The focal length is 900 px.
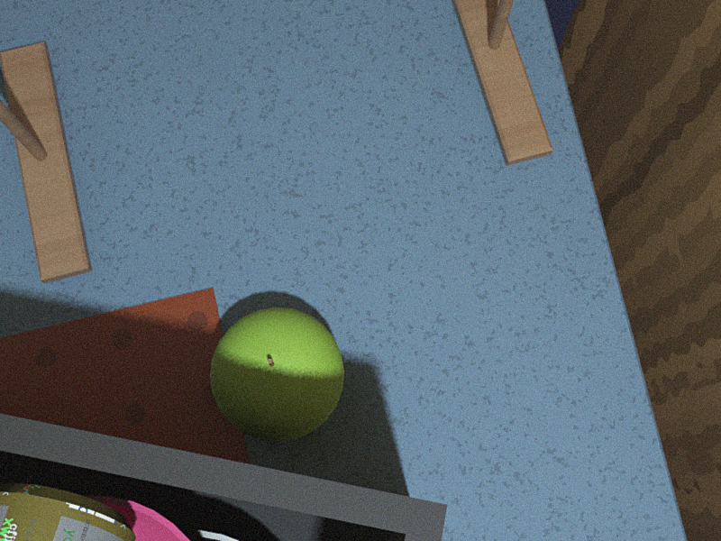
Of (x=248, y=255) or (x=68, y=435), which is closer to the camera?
(x=68, y=435)

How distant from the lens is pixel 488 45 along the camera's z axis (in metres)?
0.589

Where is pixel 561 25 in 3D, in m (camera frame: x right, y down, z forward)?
(0.309, -0.377, 1.391)

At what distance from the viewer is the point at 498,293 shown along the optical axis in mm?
560

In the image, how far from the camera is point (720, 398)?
2.209 ft

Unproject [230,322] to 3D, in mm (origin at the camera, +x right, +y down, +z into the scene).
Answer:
(-80, 32, 556)

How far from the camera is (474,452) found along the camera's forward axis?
0.535m

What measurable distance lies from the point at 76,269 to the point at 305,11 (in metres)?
0.229

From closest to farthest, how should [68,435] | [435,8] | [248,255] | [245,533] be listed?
[68,435] < [245,533] < [248,255] < [435,8]

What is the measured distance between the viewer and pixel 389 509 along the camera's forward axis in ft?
1.025

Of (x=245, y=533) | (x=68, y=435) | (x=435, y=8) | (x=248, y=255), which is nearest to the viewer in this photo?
(x=68, y=435)

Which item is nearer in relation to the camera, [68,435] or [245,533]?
[68,435]

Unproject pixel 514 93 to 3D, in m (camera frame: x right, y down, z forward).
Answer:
(0.099, -0.114, 0.582)

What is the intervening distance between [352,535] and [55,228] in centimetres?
25.9

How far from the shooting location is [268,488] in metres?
0.314

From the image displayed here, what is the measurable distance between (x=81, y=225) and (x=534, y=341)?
29.1cm

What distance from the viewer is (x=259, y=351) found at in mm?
480

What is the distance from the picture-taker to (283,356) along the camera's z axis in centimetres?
47.9

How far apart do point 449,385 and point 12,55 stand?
0.354 meters

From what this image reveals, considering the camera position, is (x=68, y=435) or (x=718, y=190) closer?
(x=68, y=435)

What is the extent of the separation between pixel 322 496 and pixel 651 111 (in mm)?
506

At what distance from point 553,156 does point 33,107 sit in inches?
13.25

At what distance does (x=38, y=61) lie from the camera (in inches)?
23.15
